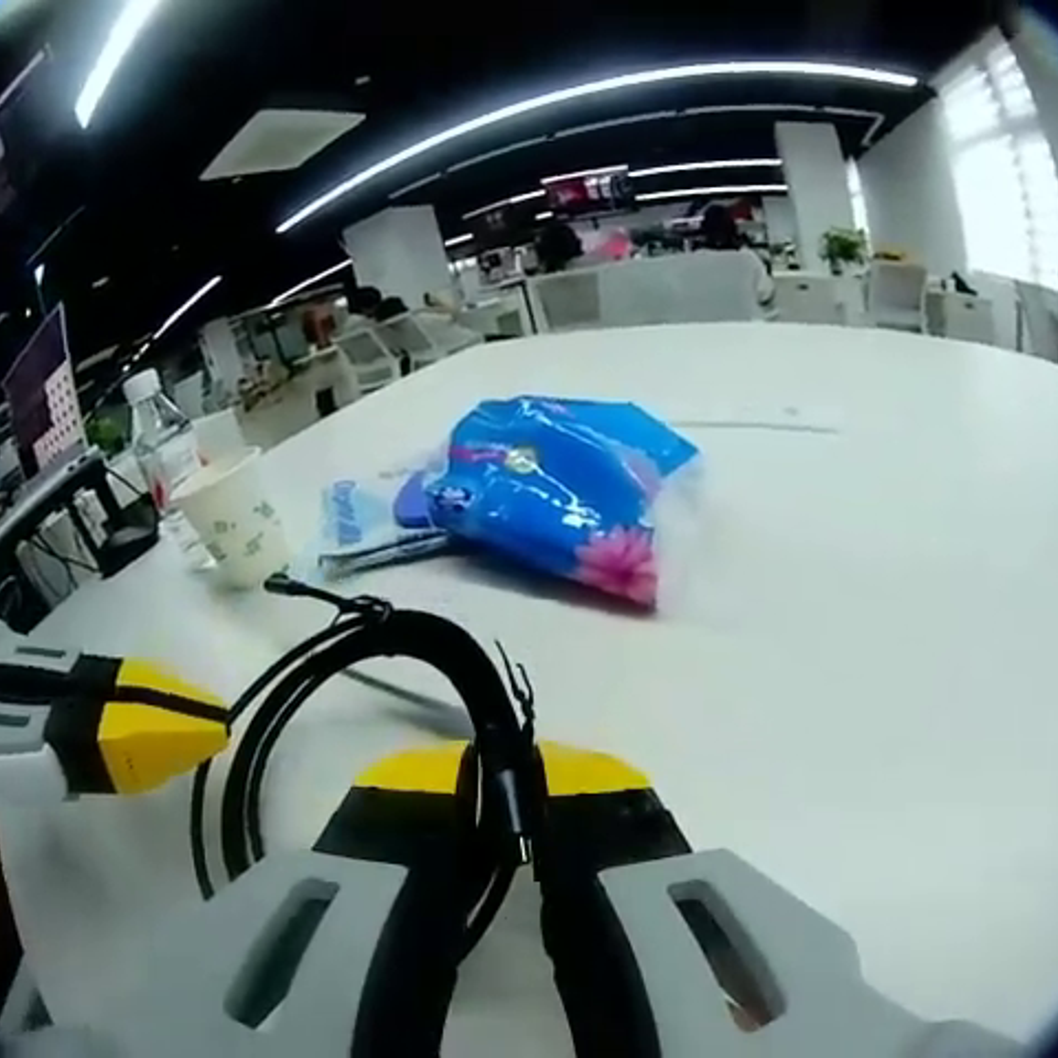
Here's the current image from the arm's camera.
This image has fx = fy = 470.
How wide is the blue plastic packet at (x=552, y=483), for grasping purposes? Answer in centimeters. Around 8.4 cm.
Which is nearer to the camera, would you say: the blue plastic packet at (x=552, y=483) or the paper cup at (x=223, y=501)? The blue plastic packet.
